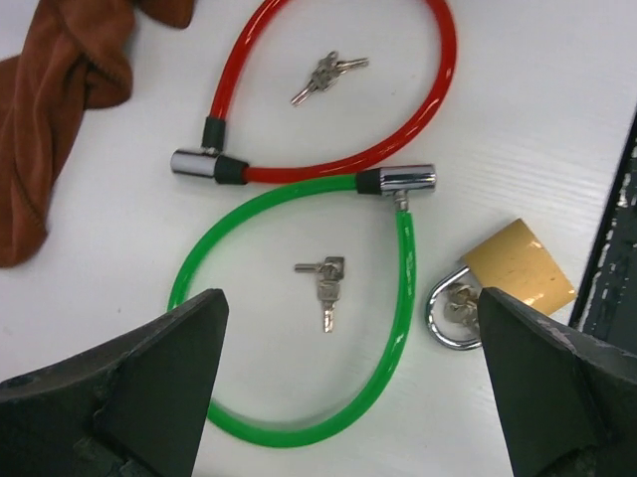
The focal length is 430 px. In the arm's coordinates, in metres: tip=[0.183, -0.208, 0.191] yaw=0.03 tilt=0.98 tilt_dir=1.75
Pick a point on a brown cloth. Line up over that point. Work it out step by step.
Brown cloth: pixel (19, 129)
Where the gripper would land: (402, 283)
Error right in the picture ≈ -0.329 m
Error up in the picture ≈ 0.133 m
Picture right, in the arm's axes = (cos(yaw), sin(yaw)) = (cos(0.03), sin(0.03)) = (1.000, 0.030)
Picture up, in the arm's axes = (-sin(yaw), cos(yaw)) = (-0.030, 1.000)
Move = error right × picture right + error up × picture up = -0.329 × (1.000, 0.030) + 0.133 × (-0.030, 1.000) = (-0.333, 0.123) m
Goal = tip + move = (0.183, -0.208) + (-0.333, 0.123) = (-0.150, -0.085) m
Length of the move = √((-0.333)² + 0.123²) = 0.355 m
Lined up before the move (within 0.02 m)? 0.355 ≥ 0.02, so no
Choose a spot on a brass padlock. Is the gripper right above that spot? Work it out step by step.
Brass padlock: pixel (519, 266)
Where the gripper would land: (402, 283)
Error right in the picture ≈ 0.080 m
Error up in the picture ≈ 0.012 m
Picture right, in the arm's axes = (cos(yaw), sin(yaw)) = (cos(0.03), sin(0.03)) = (1.000, 0.030)
Picture up, in the arm's axes = (-sin(yaw), cos(yaw)) = (-0.030, 1.000)
Move = error right × picture right + error up × picture up = 0.080 × (1.000, 0.030) + 0.012 × (-0.030, 1.000) = (0.080, 0.014) m
Goal = tip + move = (0.183, -0.208) + (0.080, 0.014) = (0.263, -0.194) m
Length of the move = √(0.080² + 0.014²) = 0.081 m
Lined up (within 0.02 m)? 0.081 ≥ 0.02, so no
